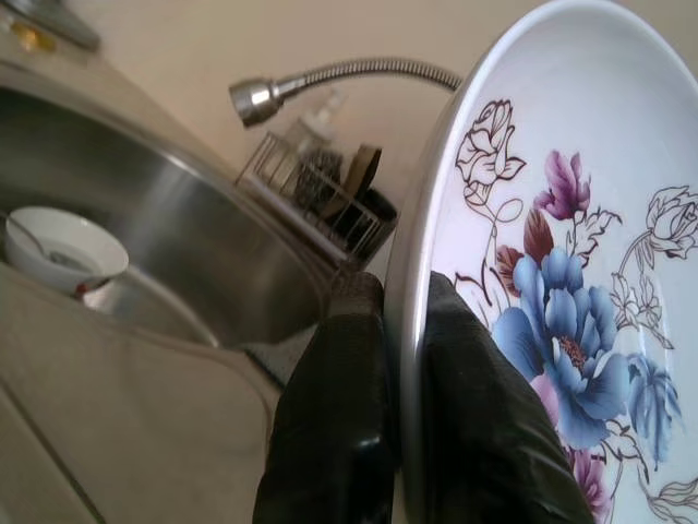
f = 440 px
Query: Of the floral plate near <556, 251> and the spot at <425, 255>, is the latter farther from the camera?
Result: no
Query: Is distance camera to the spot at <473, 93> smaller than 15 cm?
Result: yes
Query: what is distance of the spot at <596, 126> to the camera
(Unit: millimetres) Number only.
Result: 151
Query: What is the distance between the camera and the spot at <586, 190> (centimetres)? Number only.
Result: 15.5
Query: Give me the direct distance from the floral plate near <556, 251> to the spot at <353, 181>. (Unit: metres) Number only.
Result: 0.411
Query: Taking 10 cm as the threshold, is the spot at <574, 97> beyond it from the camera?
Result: yes
